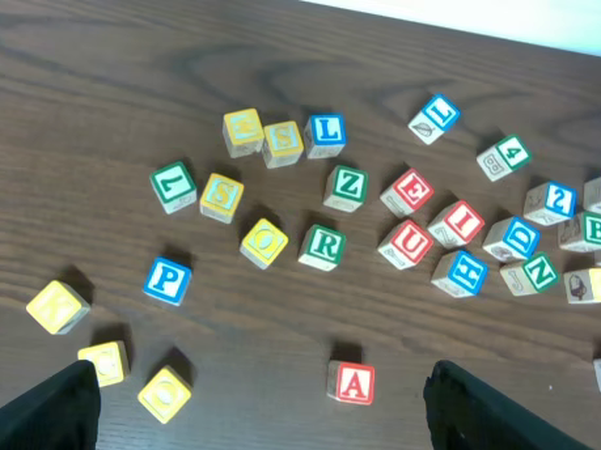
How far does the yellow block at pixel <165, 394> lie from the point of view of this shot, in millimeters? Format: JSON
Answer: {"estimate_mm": 321}
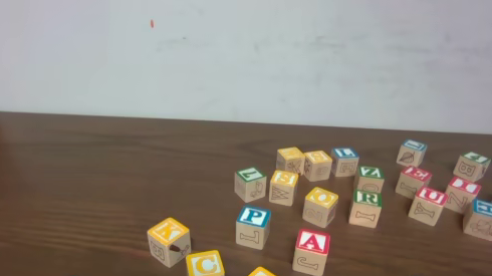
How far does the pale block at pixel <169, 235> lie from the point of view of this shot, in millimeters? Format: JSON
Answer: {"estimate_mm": 311}
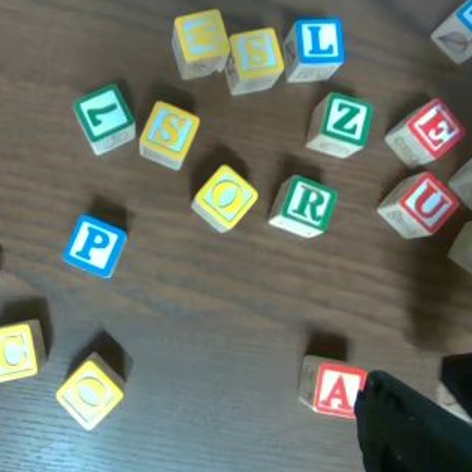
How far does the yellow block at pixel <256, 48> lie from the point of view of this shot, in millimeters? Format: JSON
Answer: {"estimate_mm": 310}
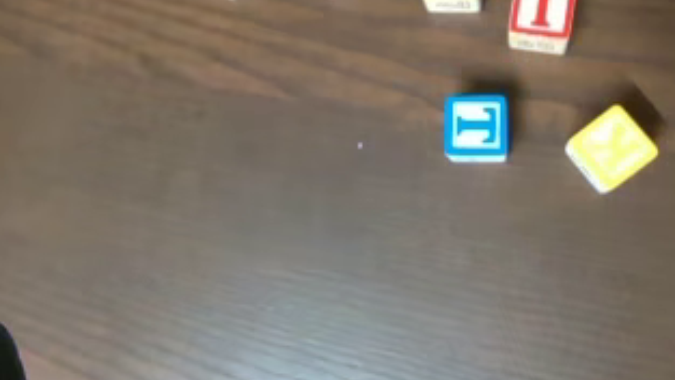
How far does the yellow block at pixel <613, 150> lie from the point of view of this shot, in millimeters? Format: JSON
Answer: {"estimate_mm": 328}
